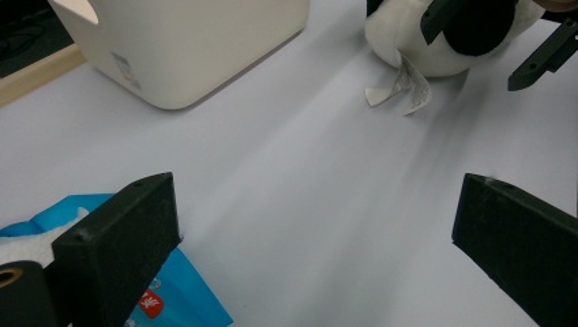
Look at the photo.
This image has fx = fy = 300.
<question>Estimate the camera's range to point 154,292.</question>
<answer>15.5 cm</answer>
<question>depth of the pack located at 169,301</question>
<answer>15.5 cm</answer>
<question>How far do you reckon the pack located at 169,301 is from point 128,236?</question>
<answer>10.6 cm</answer>
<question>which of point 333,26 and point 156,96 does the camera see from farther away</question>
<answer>Point 333,26</answer>
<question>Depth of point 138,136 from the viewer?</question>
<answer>28.0 cm</answer>
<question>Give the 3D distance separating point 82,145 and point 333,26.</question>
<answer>33.2 cm</answer>
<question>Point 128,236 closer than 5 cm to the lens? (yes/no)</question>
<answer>No</answer>
